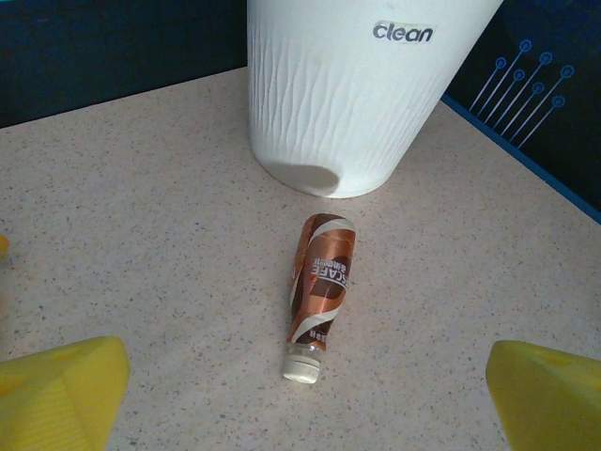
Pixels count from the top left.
1. Is the point at (198,343) at less than 500 millimeters from the camera?
Yes
2. Which one is deeper in the image, the point at (475,399) or the point at (516,123)? Answer in a sentence.
From the camera's viewpoint, the farther of the point at (516,123) and the point at (475,399) is the point at (516,123).
3. Out of the point at (489,371) and the point at (187,115), which is closer in? Answer in a sentence.
In this photo, of the point at (489,371) and the point at (187,115), the one closer to the camera is the point at (489,371).
4. Depth reading at the point at (108,106)? No need to be exact. Answer in a sentence.
The distance from the camera to the point at (108,106) comes out to 516 millimeters.
